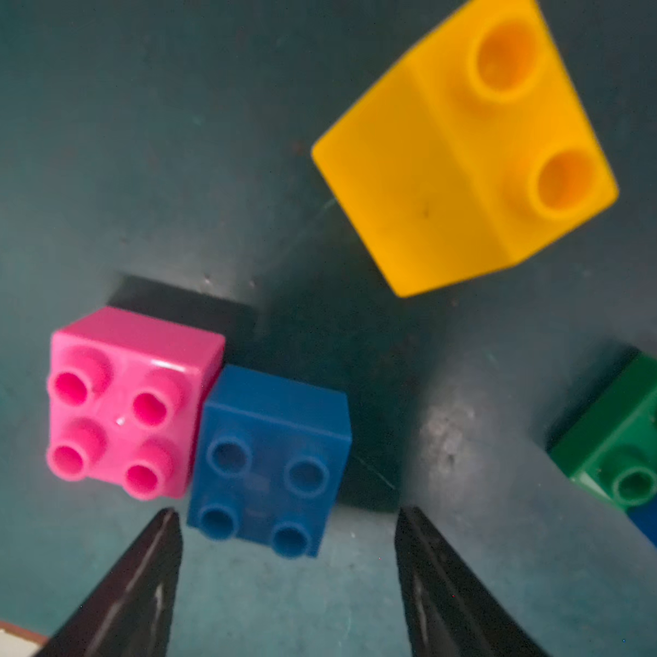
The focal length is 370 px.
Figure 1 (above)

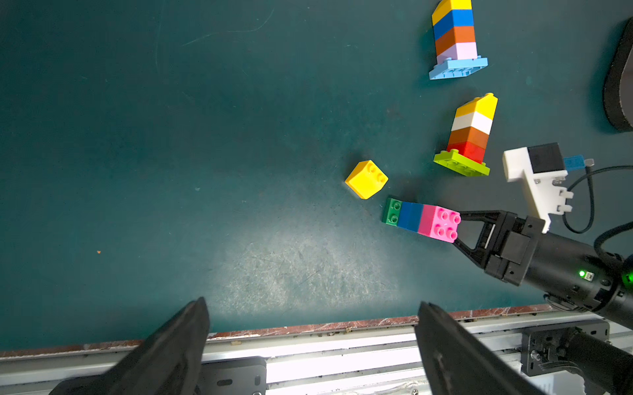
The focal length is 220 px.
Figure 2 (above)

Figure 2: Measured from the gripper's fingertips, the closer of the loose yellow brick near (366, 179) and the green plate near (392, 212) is the loose yellow brick.
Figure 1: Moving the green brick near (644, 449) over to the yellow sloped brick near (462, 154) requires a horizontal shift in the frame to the left.
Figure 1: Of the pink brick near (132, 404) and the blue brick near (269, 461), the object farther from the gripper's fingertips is the pink brick.
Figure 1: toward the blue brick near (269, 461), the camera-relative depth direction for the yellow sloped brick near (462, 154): farther
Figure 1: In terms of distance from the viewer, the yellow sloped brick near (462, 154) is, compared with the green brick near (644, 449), closer.
